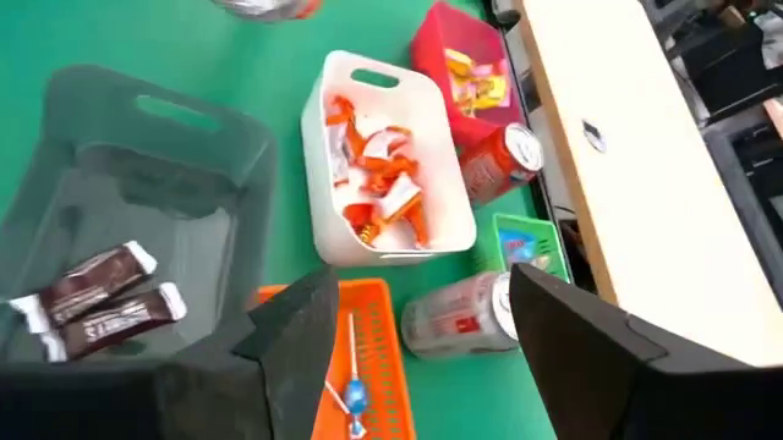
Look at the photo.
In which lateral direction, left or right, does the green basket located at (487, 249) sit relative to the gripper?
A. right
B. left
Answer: A
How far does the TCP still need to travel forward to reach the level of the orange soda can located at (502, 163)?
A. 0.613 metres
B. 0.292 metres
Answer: B
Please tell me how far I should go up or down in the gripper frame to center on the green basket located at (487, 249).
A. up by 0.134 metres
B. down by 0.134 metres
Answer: B
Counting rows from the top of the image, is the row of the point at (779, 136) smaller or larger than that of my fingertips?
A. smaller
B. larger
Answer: A
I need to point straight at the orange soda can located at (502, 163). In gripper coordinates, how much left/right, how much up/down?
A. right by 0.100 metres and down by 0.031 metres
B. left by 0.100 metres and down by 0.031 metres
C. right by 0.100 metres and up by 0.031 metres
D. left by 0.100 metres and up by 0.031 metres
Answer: A
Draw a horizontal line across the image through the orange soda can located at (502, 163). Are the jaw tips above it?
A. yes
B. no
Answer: B
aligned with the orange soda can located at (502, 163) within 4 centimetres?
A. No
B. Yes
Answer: A
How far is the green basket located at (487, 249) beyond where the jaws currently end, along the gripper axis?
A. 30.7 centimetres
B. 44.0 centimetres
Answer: A
